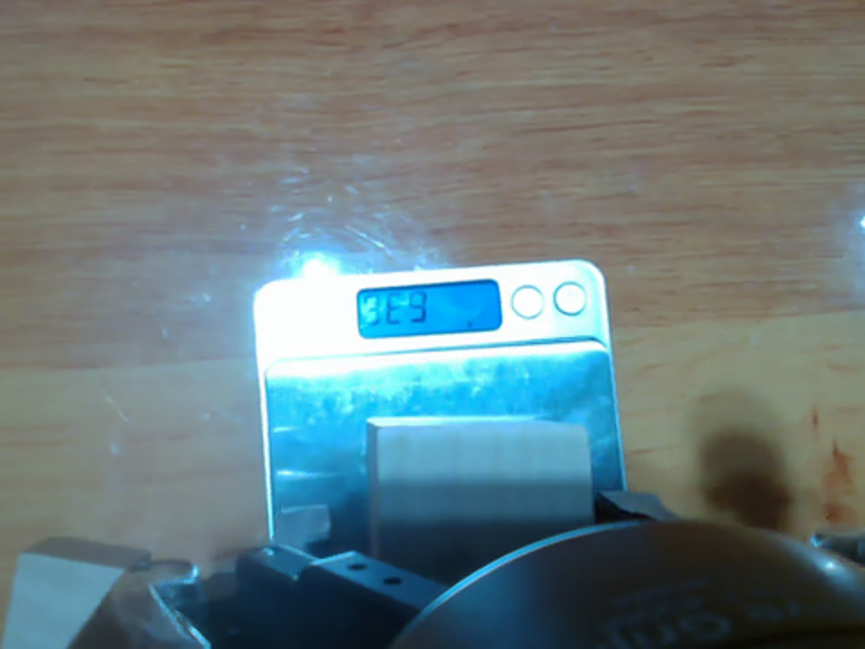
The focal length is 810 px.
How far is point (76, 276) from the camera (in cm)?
26.1
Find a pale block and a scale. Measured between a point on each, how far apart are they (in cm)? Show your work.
Pale block: at (480, 471), depth ≈ 17.6 cm
Scale: at (433, 388), depth ≈ 24.0 cm
Offset in the image plane ≈ 1.3 cm
Depth offset = 24.0 − 17.6 = 6.4 cm
Distance = √(offset in the image plane² + depth offset²) = √(1.3² + 6.4²) = 6.5 cm
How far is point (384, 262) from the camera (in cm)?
25.9
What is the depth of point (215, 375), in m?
0.257
